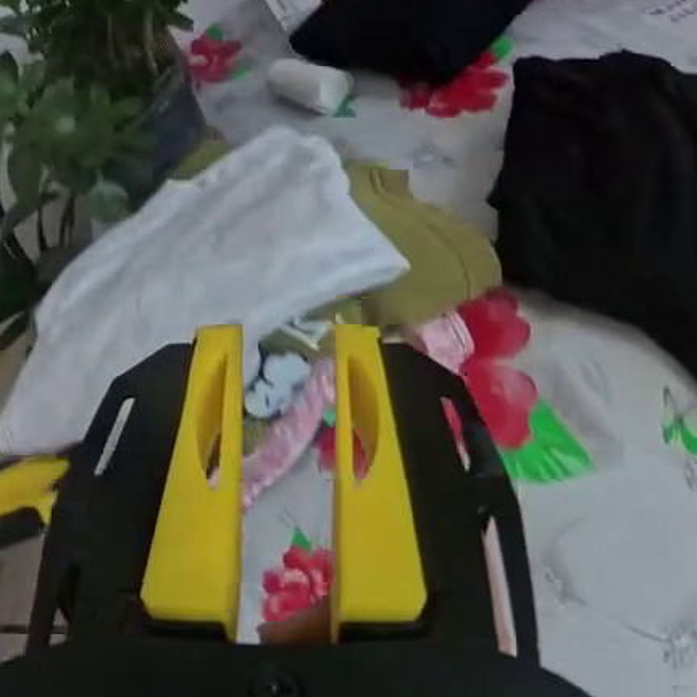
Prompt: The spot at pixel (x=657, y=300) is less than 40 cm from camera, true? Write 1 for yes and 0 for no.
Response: 1

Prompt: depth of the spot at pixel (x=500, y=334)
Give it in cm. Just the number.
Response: 33.7

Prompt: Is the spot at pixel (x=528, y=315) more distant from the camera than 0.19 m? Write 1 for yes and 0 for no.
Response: 1

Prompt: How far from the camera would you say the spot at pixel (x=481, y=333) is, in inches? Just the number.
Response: 13.2

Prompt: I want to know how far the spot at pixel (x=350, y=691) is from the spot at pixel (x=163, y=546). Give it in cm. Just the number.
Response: 3.6

